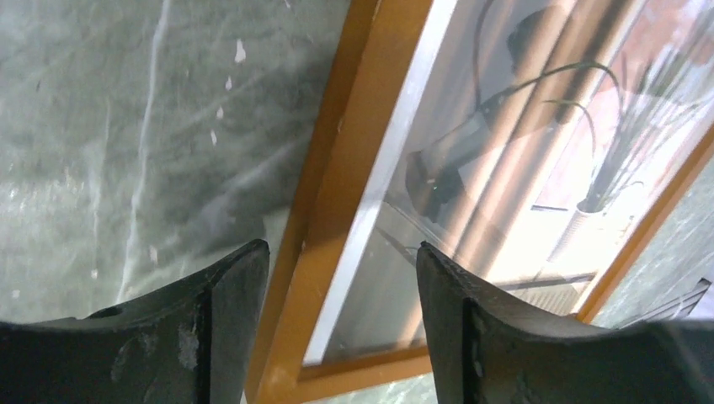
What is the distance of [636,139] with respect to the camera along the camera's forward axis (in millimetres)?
246

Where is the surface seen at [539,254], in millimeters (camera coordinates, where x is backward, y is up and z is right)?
(-266, -37, 135)

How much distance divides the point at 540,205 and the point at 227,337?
0.206m

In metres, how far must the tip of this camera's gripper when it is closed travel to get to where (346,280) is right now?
0.037

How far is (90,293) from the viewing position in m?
0.135

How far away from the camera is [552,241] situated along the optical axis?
265mm

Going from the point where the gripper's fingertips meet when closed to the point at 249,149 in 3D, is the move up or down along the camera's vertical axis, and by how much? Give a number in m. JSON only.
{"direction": "up", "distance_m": 0.038}

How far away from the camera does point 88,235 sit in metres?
0.125

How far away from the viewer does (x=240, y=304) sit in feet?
0.383

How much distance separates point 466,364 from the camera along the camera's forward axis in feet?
0.281

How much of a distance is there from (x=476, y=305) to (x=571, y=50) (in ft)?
0.520

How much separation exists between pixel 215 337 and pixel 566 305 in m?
0.337

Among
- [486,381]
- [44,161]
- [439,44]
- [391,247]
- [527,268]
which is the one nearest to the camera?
[486,381]

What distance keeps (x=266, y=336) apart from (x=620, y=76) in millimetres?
238

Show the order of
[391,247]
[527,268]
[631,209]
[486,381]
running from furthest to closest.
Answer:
[631,209], [527,268], [391,247], [486,381]

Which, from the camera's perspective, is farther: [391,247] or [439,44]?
[391,247]

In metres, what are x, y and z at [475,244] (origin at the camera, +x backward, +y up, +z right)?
(-0.221, -0.024, 0.073)

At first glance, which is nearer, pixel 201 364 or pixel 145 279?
pixel 201 364

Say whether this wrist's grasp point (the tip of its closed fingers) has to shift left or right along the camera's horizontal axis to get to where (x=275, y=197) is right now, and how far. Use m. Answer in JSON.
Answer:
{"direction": "left", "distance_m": 0.027}

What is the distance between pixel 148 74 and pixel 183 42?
0.015 metres

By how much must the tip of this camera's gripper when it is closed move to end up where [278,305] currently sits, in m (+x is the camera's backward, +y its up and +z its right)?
(-0.013, -0.028, -0.029)

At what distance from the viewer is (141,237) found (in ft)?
0.439

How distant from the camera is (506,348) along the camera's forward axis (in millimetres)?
63

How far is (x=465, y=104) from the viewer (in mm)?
163

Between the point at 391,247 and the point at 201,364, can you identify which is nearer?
the point at 201,364

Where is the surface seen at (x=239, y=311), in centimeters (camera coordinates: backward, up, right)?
(-11.6, -3.4, -3.7)

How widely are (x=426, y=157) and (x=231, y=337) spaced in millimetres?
110
